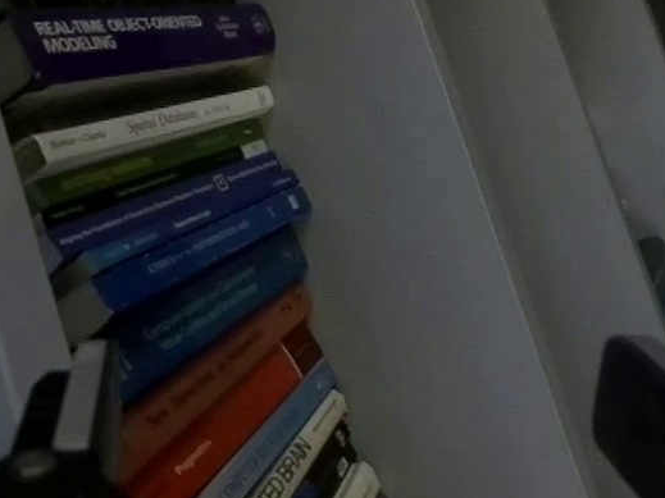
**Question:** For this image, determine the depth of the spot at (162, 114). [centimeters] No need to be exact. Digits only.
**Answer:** 51

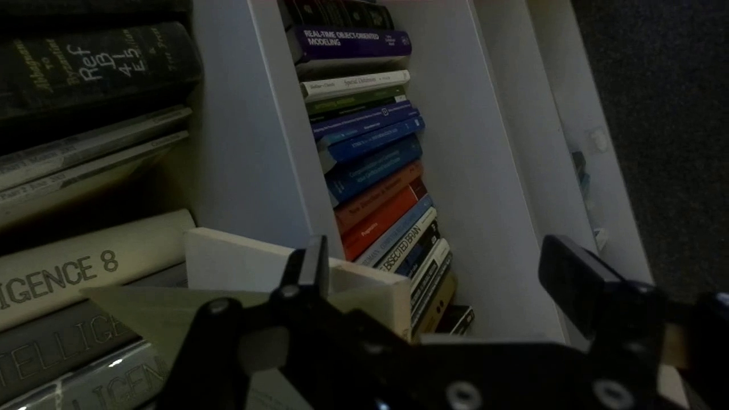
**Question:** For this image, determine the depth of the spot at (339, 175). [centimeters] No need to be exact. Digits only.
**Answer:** 46

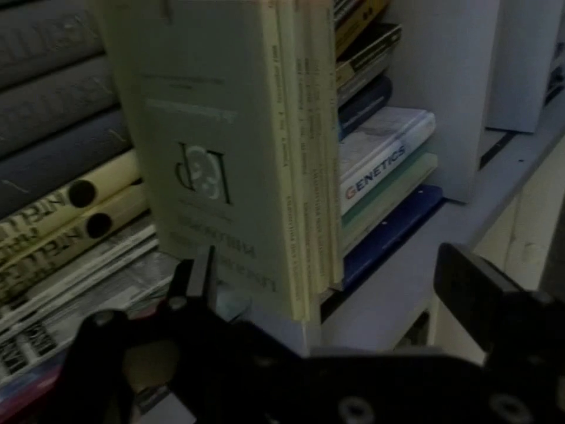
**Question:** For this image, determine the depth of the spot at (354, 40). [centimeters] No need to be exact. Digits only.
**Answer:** 55

